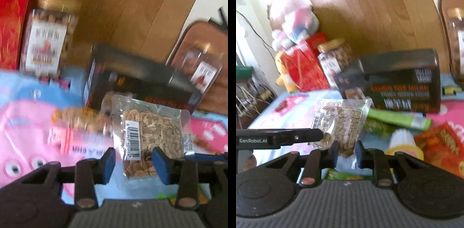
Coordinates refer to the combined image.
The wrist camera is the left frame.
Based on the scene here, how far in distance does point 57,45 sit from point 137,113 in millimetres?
202

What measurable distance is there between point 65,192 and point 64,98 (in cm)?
16.4

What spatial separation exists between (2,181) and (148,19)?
454mm

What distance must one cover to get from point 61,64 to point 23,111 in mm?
124

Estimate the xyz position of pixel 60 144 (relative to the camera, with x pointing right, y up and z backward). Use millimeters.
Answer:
(-67, -37, -205)

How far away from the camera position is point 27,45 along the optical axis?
10.12 inches

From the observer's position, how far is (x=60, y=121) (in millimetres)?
202

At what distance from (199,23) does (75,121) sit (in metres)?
0.44

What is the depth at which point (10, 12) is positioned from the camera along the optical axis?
0.22 metres

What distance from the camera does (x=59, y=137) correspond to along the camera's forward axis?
0.19 m

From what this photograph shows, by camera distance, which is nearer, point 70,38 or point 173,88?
point 173,88

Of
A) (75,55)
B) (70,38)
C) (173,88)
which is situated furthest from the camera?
(75,55)

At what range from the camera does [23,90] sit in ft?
0.84

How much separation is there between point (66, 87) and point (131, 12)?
0.25 metres

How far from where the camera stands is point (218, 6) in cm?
37.0

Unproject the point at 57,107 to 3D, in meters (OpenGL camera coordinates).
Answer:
(-0.088, 0.010, -0.256)

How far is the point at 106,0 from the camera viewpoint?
34.9 centimetres

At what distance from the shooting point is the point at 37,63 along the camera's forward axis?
282mm

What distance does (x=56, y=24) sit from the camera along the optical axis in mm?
252

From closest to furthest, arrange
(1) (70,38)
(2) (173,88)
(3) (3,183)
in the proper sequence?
(3) (3,183)
(2) (173,88)
(1) (70,38)

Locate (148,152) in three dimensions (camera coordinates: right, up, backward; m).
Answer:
(0.032, -0.036, -0.155)

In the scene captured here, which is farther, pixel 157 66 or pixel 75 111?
pixel 157 66

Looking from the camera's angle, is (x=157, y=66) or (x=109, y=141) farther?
(x=157, y=66)
